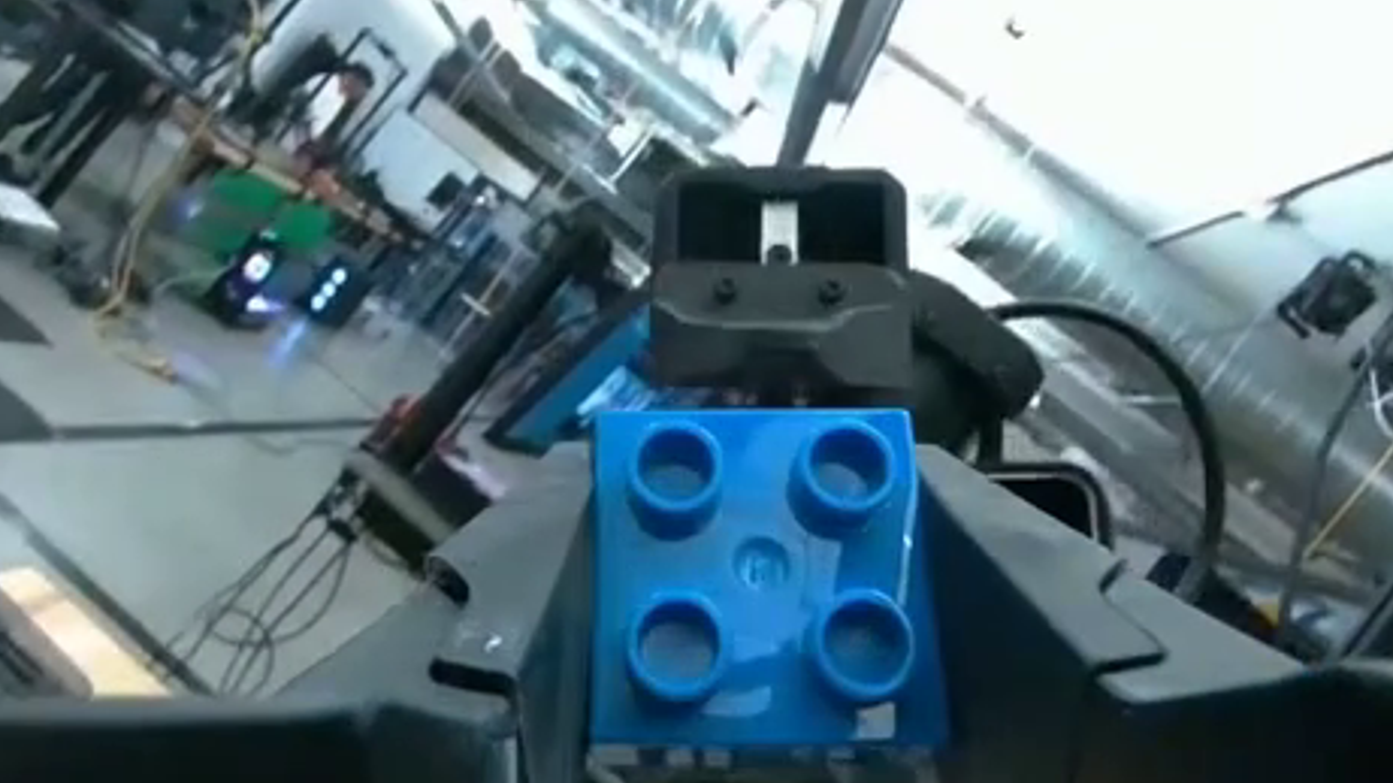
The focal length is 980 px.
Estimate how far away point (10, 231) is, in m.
3.791
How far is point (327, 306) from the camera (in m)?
5.127
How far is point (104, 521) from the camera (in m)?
2.636
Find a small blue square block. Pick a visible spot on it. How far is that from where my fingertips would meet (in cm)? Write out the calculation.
Where the fingertips would meet: at (724, 507), depth ≈ 11.0 cm
Small blue square block: at (762, 612), depth ≈ 9.1 cm
Forward = object depth - fingertip depth = 9.1 - 11.0 = -1.9 cm
Right of the fingertips ≈ 0.2 cm
Down from the fingertips ≈ 0.7 cm
Distance = √(forward² + right² + down²) = √((-1.9)² + 0.2² + 0.7²) = 2.0 cm
